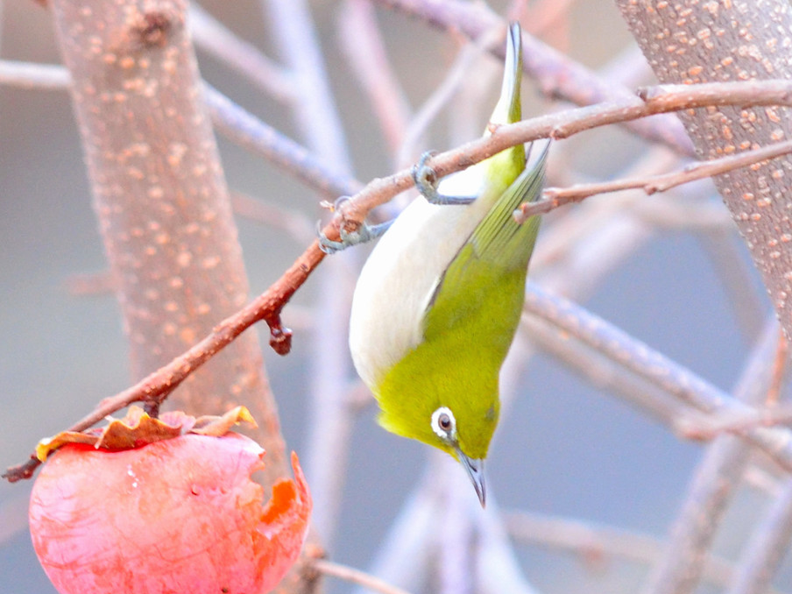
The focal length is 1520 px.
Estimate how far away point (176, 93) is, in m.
0.396
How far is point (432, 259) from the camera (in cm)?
50.6
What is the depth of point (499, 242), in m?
0.494
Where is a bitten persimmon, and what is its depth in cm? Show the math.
Location: (164, 530)
Edge pixels: (32, 535), (304, 527)
Size in pixels = √((304 − 32)² + (535 − 527)²) = 272 px
Actual size ≈ 6.2 cm
Depth = focal length × actual size / size in pixels = 1520 × 6.2 / 272 = 34.6 cm
